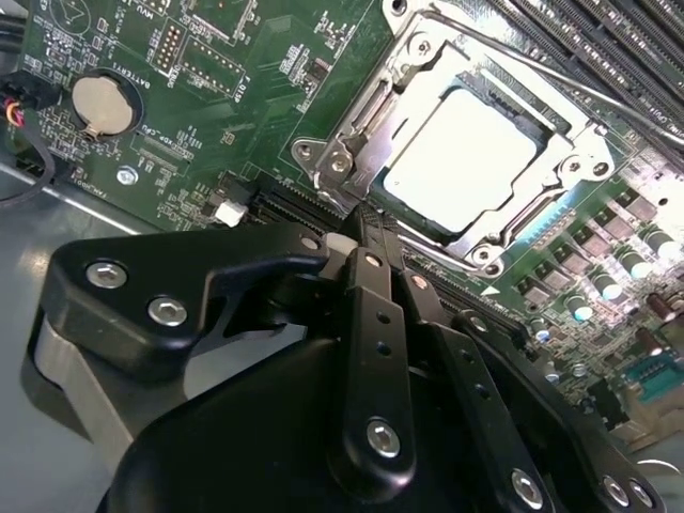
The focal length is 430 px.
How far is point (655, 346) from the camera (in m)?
0.19
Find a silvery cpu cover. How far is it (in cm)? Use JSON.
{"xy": [363, 128], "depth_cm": 14.4}
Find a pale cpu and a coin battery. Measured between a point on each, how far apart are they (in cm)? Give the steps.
Pale cpu: pixel (470, 150), depth ~ 14.5 cm
Coin battery: pixel (105, 105), depth ~ 14.2 cm
Difference across the image ~ 12.5 cm
Depth difference = 14.5 - 14.2 = 0.3 cm
Distance = sqrt(difference across the image**2 + depth difference**2) = sqrt(12.5**2 + 0.3**2) = 12.5 cm
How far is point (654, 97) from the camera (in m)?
0.14
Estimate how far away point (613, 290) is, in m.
0.18
